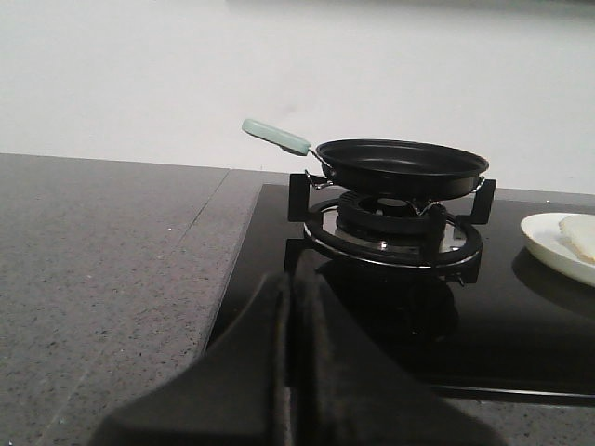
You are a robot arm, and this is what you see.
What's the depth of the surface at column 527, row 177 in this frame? Looks like 0.746 metres.
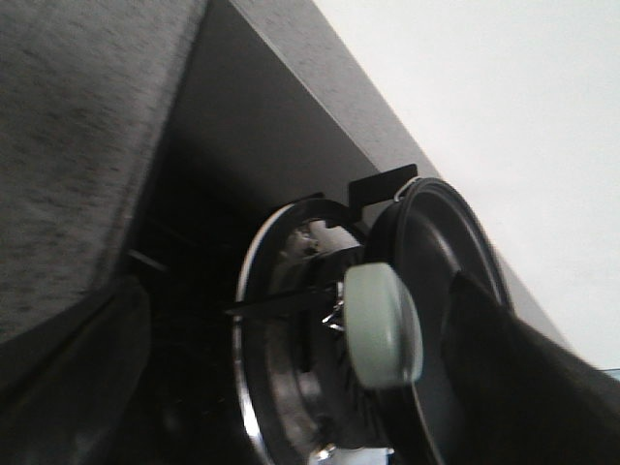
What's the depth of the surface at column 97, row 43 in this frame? Looks like 0.214 metres.
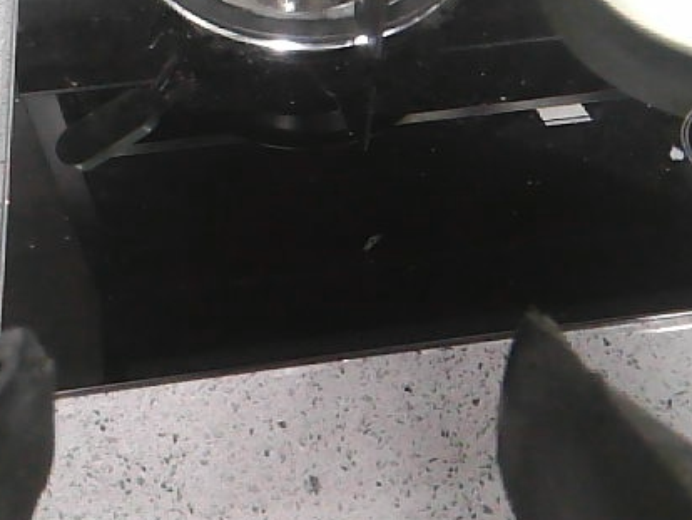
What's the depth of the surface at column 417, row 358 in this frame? Looks like 0.307 metres.
